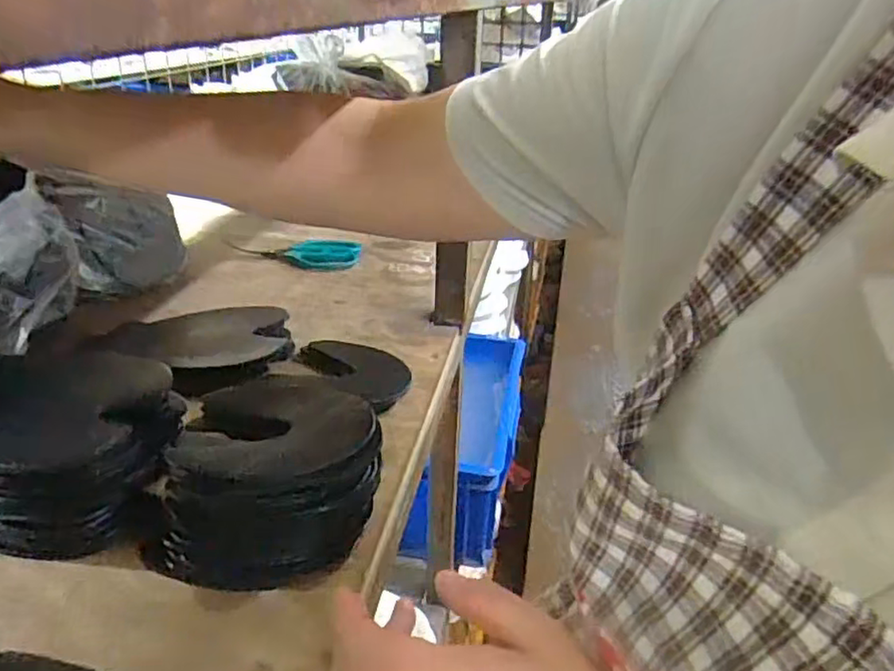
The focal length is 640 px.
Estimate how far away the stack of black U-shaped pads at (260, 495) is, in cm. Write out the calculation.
Edges: (151, 489), (377, 489)
True size: about 13.0 cm
Size in the image = 377 - 151 = 226 px
Depth = focal length * true size / size in the image = 640 * 13.0 / 226 = 36.8 cm
